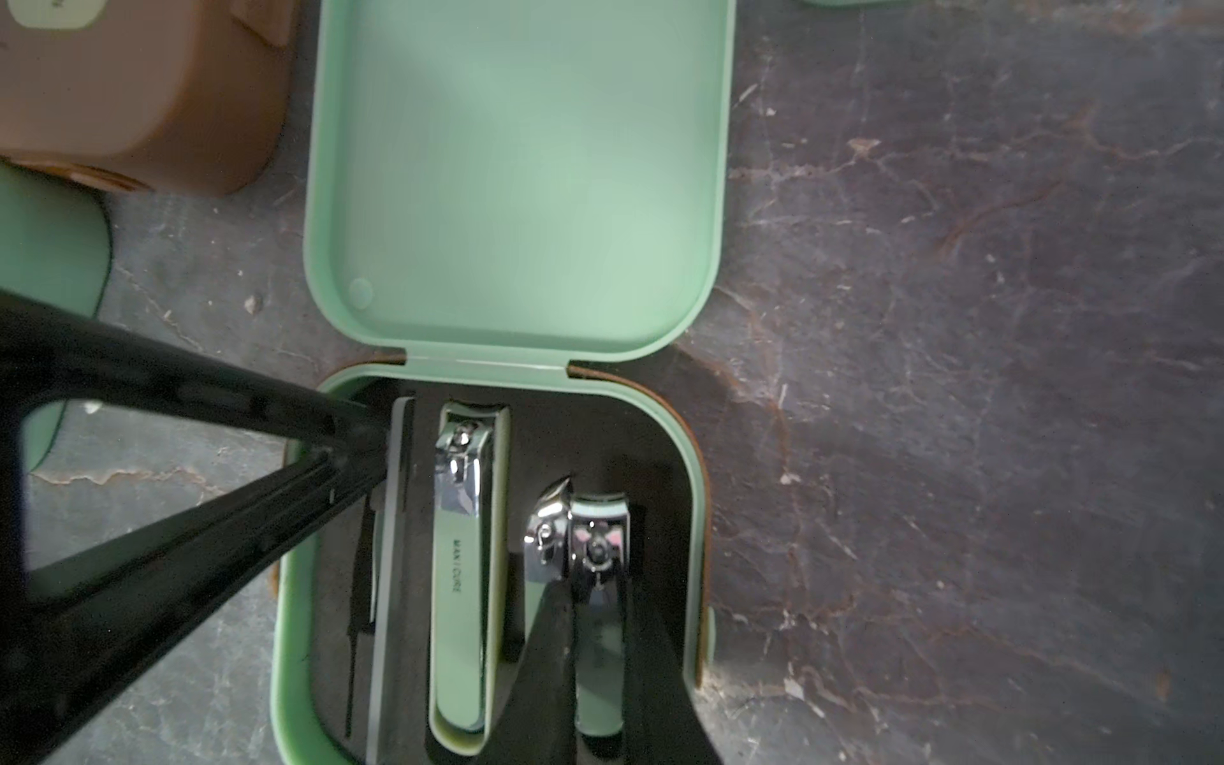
Carrying the brown case located at 142,99 to the small clipper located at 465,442 means a horizontal move to the right in the frame.
Sliding the small clipper over to the brown case located at 142,99 would move it in the image in this vertical direction: up.
